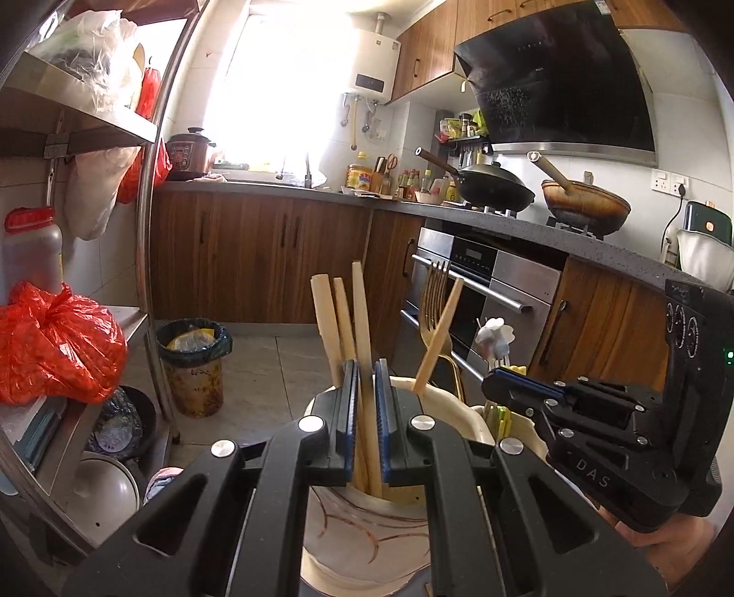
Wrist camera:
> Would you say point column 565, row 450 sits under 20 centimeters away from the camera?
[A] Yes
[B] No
A
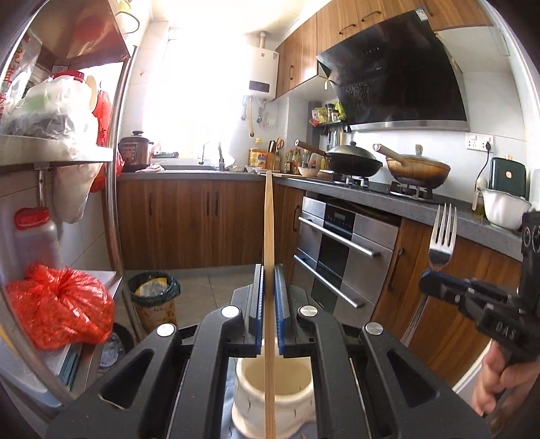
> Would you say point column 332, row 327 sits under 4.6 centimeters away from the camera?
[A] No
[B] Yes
A
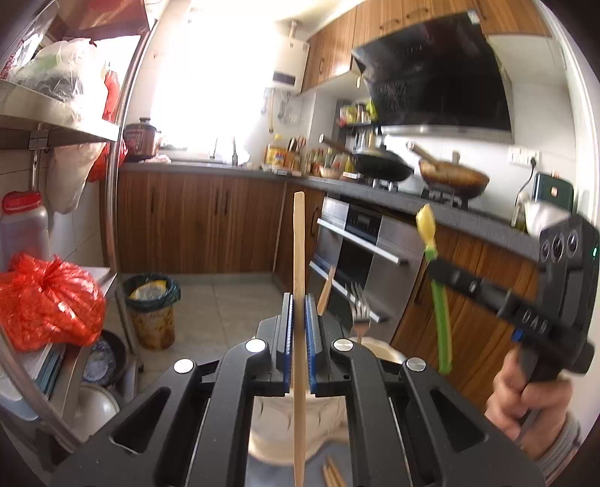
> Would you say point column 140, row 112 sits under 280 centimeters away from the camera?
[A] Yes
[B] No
A
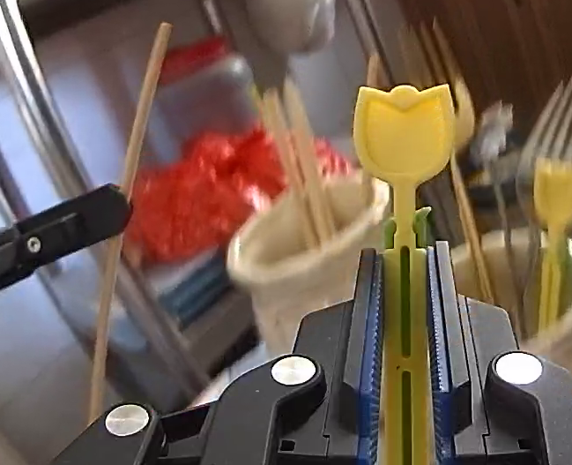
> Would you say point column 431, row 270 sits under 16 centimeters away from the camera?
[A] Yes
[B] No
A
